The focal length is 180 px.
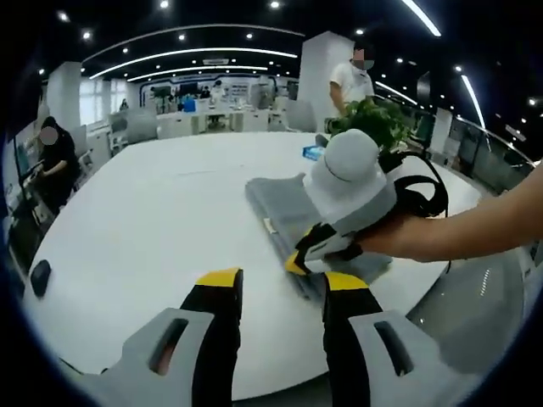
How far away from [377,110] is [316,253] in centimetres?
67.1

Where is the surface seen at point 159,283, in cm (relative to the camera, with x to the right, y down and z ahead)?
(-17.3, 12.8, 19.6)

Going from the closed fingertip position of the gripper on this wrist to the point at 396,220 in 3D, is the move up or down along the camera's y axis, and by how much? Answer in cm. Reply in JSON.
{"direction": "up", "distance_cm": 2.8}

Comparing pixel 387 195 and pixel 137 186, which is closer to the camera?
pixel 387 195

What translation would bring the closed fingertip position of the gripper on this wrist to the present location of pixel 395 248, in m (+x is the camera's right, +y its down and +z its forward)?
(0.109, -0.002, 0.010)

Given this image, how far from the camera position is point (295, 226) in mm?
342

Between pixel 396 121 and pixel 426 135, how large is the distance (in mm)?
1363

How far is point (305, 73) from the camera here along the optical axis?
3.298 metres

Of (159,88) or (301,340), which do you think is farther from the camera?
(159,88)

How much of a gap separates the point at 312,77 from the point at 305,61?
627 mm

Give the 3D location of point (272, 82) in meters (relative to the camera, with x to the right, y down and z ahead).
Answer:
(-0.215, -3.757, 5.153)

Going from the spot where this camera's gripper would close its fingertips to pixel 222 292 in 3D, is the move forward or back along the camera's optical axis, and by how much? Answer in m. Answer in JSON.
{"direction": "back", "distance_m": 0.044}

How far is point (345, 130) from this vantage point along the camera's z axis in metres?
0.694

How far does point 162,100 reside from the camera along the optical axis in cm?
410.0

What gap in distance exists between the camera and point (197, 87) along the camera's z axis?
4.472 metres

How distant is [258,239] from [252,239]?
1.0cm

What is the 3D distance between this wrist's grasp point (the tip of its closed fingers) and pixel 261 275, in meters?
0.135

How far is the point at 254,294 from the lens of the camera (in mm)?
212

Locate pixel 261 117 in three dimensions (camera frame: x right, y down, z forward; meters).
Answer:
(-0.277, -1.237, 2.658)

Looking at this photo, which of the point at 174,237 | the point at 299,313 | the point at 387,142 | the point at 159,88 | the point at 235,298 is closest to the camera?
the point at 235,298

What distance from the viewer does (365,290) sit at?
0.079 m

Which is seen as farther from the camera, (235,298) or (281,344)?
(281,344)

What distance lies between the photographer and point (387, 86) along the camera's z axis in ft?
13.561

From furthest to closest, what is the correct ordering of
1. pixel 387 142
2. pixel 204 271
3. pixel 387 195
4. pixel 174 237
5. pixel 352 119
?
pixel 352 119 → pixel 387 142 → pixel 174 237 → pixel 204 271 → pixel 387 195

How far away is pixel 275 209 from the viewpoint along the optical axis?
39.0 centimetres

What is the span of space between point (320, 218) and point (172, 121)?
2.575 m

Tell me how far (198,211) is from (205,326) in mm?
335
